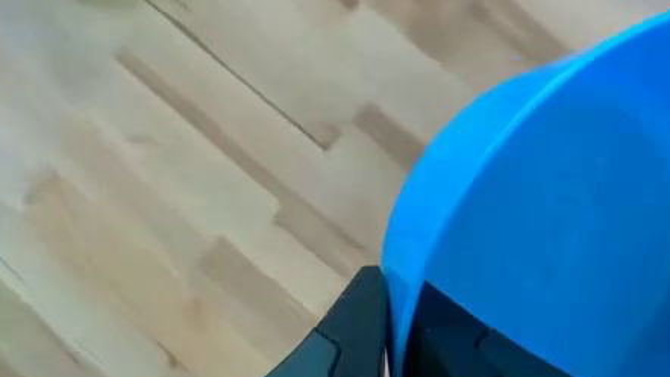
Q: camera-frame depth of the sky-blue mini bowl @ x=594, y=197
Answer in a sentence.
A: The camera is separated from the sky-blue mini bowl @ x=594, y=197 by 135mm.
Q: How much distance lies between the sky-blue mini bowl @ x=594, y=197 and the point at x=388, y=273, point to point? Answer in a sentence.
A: The distance from the sky-blue mini bowl @ x=594, y=197 to the point at x=388, y=273 is 74mm.
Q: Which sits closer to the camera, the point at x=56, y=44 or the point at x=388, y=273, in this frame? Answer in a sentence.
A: Comparing the point at x=56, y=44 and the point at x=388, y=273, the smaller distance from the camera belongs to the point at x=388, y=273.
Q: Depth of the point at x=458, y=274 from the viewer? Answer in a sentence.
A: The range from the camera to the point at x=458, y=274 is 128mm.
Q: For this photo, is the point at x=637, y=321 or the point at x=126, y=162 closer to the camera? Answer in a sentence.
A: The point at x=637, y=321 and the point at x=126, y=162 differ in depth, and the closer of them is the point at x=637, y=321.
